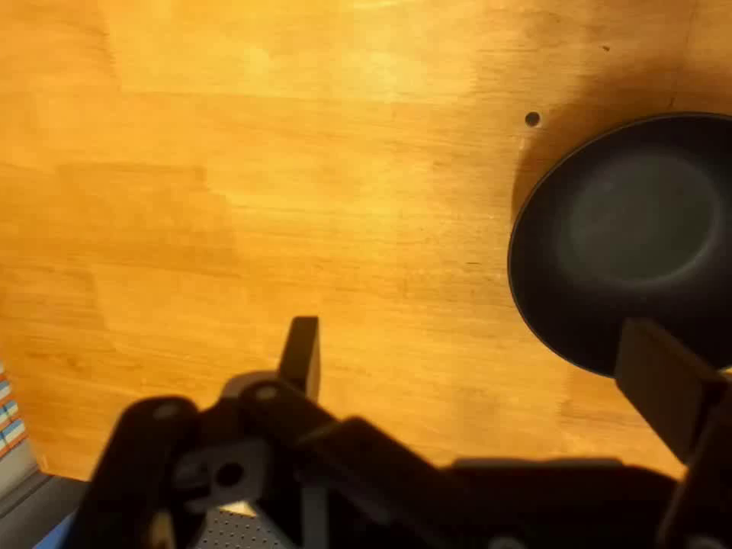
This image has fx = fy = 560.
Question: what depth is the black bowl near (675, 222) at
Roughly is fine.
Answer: 0.37 metres

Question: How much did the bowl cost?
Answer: Can't tell from the photo.

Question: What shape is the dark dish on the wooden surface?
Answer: Round, with a hollow middle.

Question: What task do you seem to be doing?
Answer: I seem to be reaching with an open gripper toward a black bowl on a wooden surface, perhaps to pick it up.

